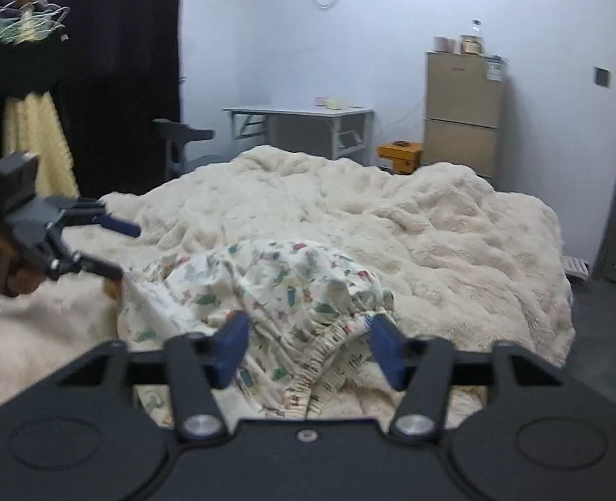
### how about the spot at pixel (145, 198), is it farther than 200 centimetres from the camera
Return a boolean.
false

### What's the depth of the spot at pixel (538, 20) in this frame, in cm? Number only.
147.8

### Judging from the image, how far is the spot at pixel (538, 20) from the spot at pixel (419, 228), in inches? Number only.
73.9

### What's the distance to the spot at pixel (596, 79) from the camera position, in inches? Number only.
55.4

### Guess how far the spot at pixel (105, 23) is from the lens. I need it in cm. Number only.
169.4

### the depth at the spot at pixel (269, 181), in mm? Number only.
1402

